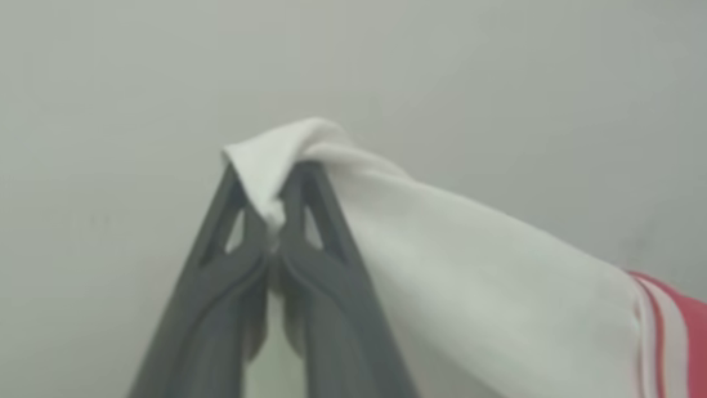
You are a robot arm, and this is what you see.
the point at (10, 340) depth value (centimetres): 58.0
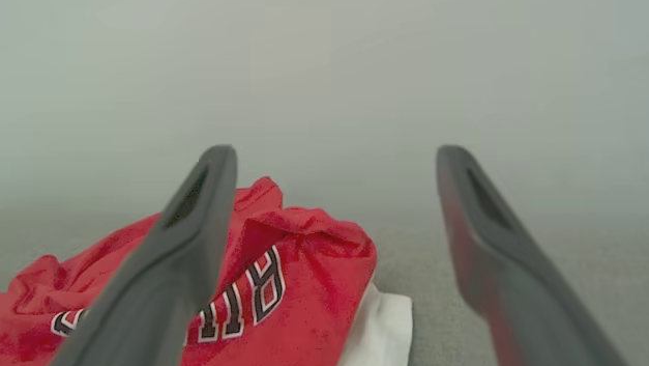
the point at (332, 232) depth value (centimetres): 32.6
